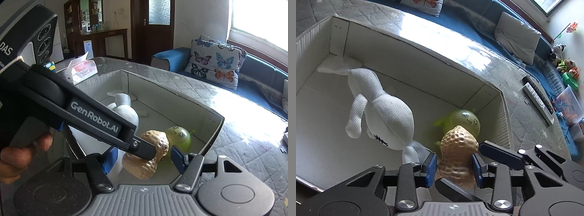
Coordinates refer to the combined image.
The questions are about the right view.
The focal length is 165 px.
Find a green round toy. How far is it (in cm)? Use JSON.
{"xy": [466, 120], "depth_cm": 19.9}
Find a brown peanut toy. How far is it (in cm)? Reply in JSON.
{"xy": [458, 154], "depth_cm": 14.9}
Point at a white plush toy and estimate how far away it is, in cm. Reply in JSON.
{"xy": [380, 112], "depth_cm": 14.3}
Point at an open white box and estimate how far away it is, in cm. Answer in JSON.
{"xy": [413, 50], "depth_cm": 19.4}
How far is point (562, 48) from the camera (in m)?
1.865
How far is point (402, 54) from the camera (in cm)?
19.8
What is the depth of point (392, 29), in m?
0.296
